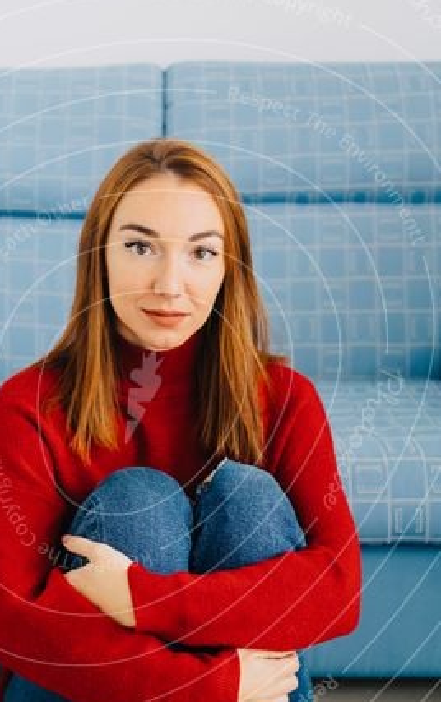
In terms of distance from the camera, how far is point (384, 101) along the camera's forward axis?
207cm

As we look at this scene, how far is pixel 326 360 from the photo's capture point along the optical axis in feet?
6.37

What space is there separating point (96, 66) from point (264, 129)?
12.0 inches

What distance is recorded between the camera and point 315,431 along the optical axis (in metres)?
1.30

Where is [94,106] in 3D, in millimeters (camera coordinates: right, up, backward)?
(-199, 385, -2032)

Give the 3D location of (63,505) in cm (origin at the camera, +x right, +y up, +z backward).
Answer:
(-16, -15, -126)

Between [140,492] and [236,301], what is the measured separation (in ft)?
0.74

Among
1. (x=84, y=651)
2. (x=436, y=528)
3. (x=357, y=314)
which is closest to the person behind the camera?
(x=84, y=651)

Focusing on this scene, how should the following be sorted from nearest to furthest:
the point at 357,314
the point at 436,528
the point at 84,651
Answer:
the point at 84,651 < the point at 436,528 < the point at 357,314

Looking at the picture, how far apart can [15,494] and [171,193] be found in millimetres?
324

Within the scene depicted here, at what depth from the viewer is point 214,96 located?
2.06 meters

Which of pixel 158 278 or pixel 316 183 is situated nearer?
pixel 158 278

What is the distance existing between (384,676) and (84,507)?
0.65 m

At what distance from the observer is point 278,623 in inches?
46.0

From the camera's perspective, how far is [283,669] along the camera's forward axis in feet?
3.86

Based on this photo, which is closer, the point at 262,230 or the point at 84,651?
the point at 84,651

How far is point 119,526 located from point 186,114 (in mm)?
1019

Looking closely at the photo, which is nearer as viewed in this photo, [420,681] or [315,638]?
[315,638]

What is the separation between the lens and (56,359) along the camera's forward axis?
1301 mm

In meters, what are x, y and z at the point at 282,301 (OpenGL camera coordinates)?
(0.09, 0.07, -1.95)

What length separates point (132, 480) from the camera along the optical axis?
3.96 feet

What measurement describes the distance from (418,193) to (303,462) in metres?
0.87

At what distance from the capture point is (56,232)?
6.48 ft
